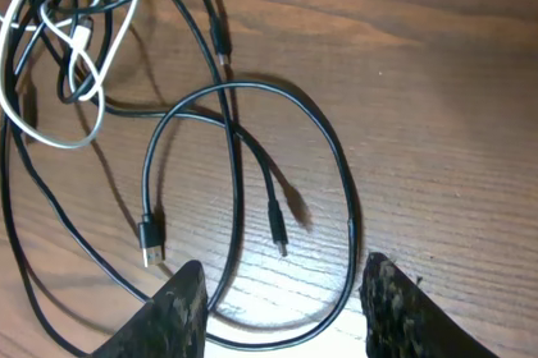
Which way, right or left, should you tell someone standing behind the camera and facing the same way to turn so the black USB plug at pixel [151, 234] is straight ahead?
=> left
Scanning the picture left to right like English text, which would you reach first, the black USB plug at pixel [151, 234] or the small plug at pixel [273, 209]?
=> the black USB plug
